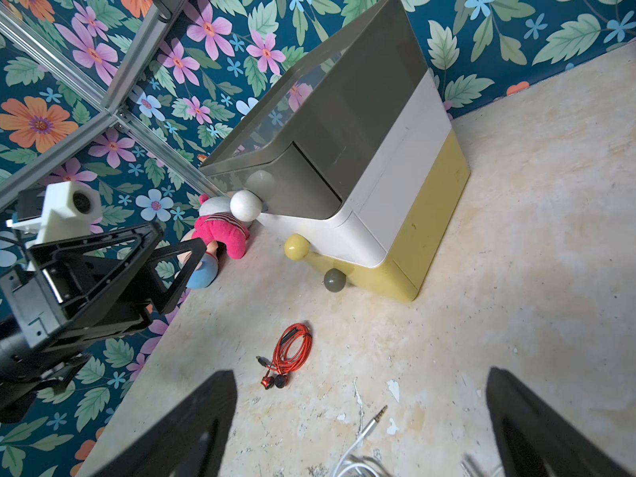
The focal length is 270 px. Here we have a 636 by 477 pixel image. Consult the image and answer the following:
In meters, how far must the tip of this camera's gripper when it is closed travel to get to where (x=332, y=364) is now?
0.242

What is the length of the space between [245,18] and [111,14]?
0.296 metres

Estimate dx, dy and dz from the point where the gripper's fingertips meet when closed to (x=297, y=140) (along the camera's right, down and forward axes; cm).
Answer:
(-2.7, -11.4, 9.6)

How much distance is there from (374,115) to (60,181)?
30.55 inches

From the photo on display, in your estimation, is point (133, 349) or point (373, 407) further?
point (133, 349)

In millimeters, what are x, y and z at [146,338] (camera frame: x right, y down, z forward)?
(-437, 242, 769)

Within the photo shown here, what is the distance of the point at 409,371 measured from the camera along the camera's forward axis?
252mm

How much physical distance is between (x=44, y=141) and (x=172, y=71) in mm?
321

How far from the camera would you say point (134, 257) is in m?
0.225

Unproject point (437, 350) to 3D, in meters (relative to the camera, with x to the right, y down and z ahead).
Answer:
(0.115, 0.100, 0.245)

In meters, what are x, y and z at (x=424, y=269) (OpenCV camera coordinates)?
(0.123, 0.033, 0.291)

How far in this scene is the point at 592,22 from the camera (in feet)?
1.003

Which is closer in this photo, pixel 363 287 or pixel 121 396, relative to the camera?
pixel 363 287

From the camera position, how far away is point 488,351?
215 millimetres

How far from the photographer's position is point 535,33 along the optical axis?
0.339 m

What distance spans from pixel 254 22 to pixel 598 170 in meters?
0.552

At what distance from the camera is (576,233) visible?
214mm

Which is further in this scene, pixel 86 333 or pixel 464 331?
pixel 464 331

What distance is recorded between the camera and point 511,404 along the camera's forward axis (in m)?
0.074

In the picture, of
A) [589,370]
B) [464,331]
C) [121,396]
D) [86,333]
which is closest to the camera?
[589,370]

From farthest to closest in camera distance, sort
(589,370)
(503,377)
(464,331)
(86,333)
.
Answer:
(464,331) > (86,333) > (589,370) > (503,377)

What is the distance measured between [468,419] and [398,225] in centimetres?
16.3

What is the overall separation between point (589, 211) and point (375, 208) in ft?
0.657

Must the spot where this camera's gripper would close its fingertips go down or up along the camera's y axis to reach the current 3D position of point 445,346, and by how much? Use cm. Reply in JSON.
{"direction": "down", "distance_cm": 4.7}

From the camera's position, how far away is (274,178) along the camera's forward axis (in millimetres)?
213

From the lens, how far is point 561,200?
0.787 ft

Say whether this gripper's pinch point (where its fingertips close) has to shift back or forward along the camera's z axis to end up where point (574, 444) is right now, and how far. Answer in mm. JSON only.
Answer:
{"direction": "back", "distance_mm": 39}
